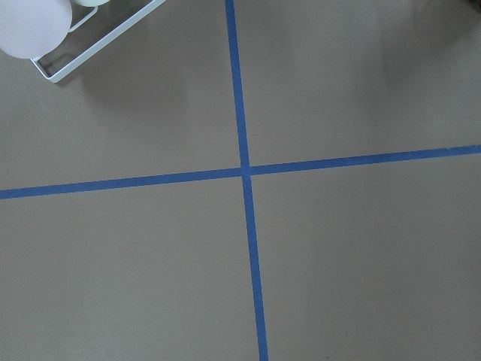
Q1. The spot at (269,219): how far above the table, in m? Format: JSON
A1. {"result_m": 0.000}

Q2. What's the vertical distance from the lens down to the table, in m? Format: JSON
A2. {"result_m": 0.396}

